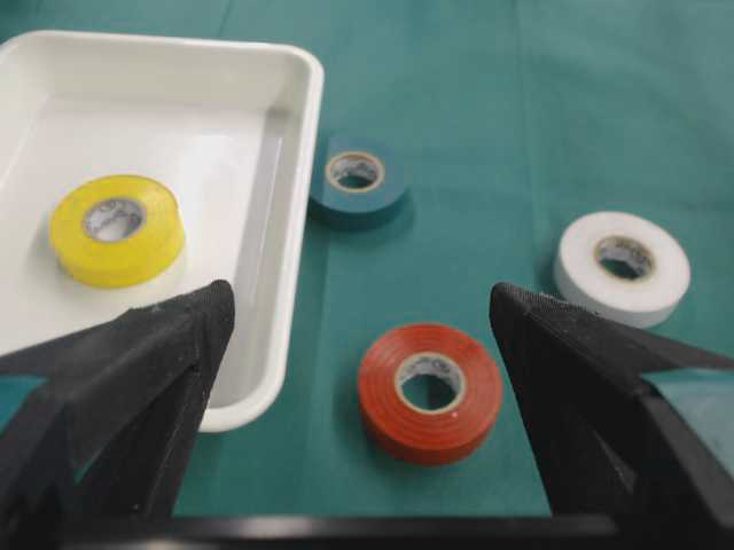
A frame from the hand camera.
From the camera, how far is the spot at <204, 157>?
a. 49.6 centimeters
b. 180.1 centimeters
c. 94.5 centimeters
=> a
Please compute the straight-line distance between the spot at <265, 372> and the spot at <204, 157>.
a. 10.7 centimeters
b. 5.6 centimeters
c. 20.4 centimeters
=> c
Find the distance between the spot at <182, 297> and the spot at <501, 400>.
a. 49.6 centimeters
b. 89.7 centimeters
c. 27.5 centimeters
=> c
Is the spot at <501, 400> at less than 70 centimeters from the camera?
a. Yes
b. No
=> a
